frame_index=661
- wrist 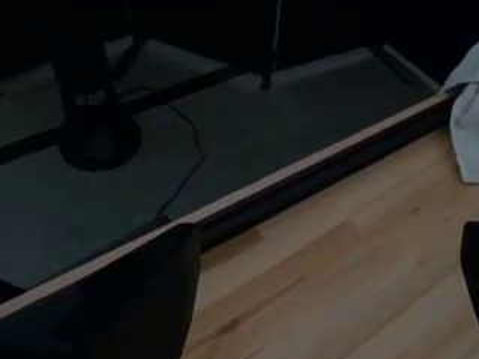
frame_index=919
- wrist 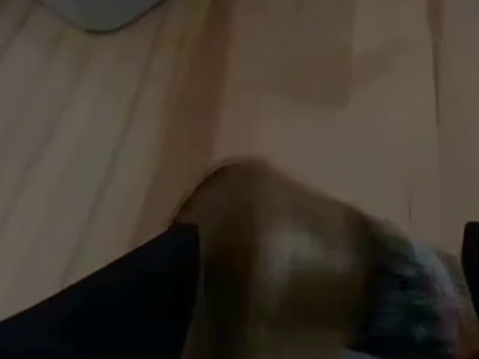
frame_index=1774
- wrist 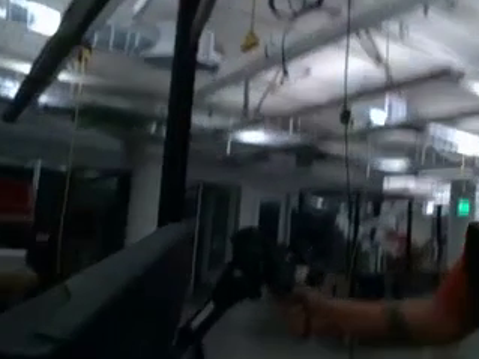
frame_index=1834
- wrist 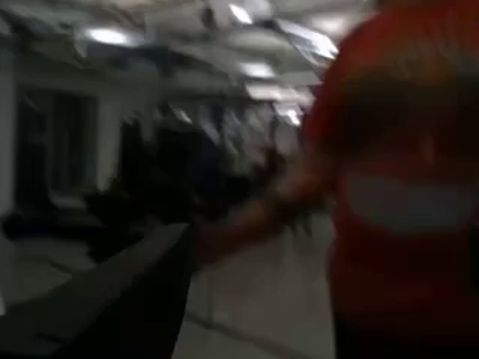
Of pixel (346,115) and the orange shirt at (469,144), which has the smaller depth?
orange shirt at (469,144)

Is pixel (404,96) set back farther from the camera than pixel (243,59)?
No

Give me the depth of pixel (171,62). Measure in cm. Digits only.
506.8

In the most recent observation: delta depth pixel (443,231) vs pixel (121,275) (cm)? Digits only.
54.8

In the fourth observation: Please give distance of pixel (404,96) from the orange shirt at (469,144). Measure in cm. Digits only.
11.1

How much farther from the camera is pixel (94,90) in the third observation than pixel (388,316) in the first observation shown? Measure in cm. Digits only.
492.8

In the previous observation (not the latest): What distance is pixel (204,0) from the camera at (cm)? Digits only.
93.0

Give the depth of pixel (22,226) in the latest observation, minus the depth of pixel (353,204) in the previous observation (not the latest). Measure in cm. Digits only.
-406.9

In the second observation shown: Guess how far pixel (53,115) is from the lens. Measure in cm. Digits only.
27.7

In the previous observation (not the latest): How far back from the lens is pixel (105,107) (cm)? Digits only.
530.6

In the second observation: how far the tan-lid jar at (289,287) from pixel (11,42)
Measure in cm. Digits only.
28.3

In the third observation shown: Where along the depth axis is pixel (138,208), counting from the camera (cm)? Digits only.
516.8

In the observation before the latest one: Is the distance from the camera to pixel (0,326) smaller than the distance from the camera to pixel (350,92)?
Yes

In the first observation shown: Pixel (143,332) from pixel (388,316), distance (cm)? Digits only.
34.4

